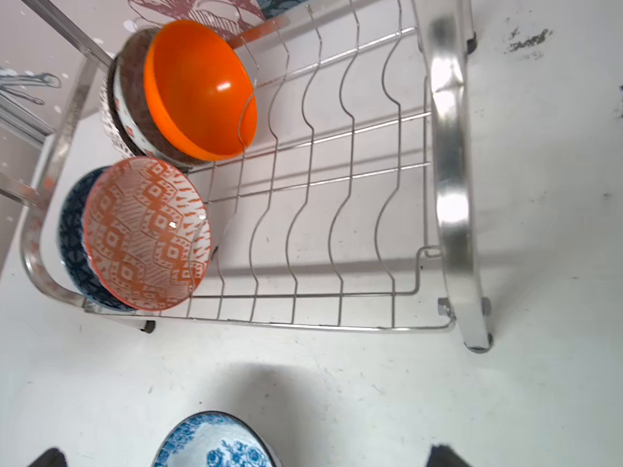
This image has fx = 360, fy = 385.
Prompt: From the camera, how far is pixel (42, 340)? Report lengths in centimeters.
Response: I'd say 44.2 centimeters.

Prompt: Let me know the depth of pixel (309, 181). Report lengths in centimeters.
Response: Around 35.5 centimeters.

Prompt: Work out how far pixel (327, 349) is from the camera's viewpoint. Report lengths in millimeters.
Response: Depth: 289 millimeters.

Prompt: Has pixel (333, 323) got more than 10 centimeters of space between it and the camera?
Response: yes

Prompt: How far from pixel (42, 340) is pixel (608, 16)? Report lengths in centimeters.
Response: Looks like 65.9 centimeters.

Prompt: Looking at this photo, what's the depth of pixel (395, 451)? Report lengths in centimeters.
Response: Depth: 24.6 centimeters.

